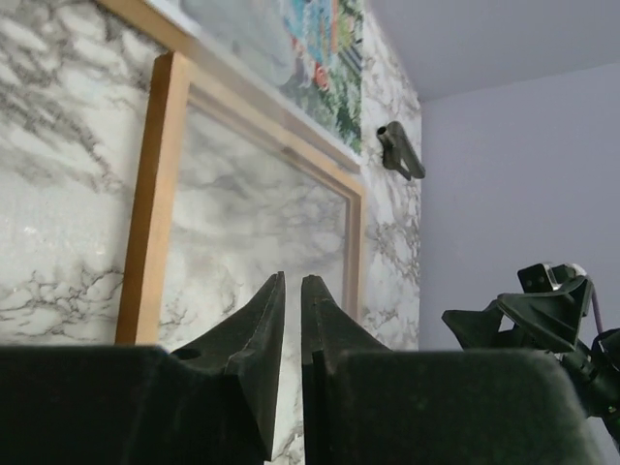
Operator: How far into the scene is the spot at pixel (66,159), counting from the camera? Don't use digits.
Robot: twenty-one centimetres
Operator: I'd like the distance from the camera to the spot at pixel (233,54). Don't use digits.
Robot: thirty-two centimetres
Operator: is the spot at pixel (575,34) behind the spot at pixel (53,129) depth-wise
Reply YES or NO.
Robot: YES
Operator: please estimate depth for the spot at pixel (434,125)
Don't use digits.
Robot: ninety-three centimetres
